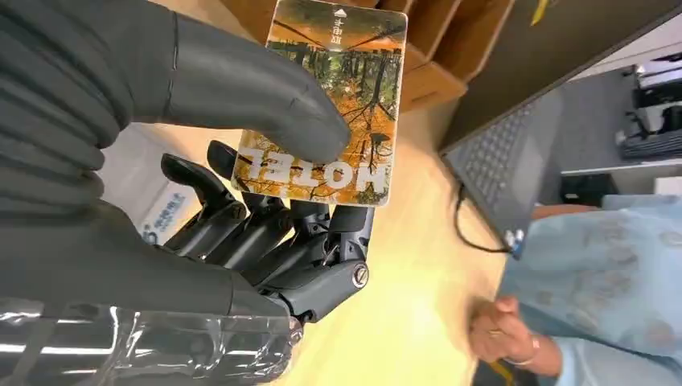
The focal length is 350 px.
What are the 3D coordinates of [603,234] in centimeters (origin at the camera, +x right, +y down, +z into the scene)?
(50.7, 7.5, 66.6)

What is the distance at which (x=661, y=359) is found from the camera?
55.8 cm

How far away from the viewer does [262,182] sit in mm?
132

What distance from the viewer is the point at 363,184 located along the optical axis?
147 millimetres

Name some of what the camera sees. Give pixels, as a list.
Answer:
- wooden organiser (419,41)
- card (367,121)

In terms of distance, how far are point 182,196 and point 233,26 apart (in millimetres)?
152

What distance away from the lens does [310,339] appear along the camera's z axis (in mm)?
307

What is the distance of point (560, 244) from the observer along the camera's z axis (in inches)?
28.17

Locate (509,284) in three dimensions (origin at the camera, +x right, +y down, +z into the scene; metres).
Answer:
(0.373, 0.196, 0.766)

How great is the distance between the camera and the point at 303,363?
0.302m

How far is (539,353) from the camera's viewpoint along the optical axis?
52.1cm

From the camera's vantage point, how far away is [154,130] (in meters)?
0.230
